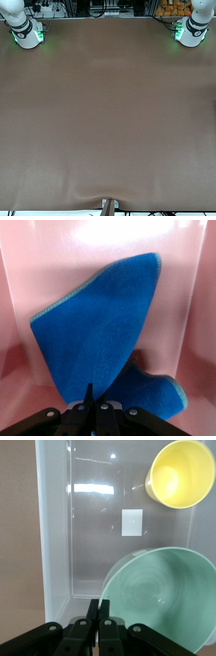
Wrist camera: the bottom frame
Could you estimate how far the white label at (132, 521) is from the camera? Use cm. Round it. 30
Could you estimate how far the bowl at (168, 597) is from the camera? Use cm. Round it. 22
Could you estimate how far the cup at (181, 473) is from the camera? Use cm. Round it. 27
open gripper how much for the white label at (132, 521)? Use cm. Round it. 4
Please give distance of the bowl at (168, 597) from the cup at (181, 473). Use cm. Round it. 19
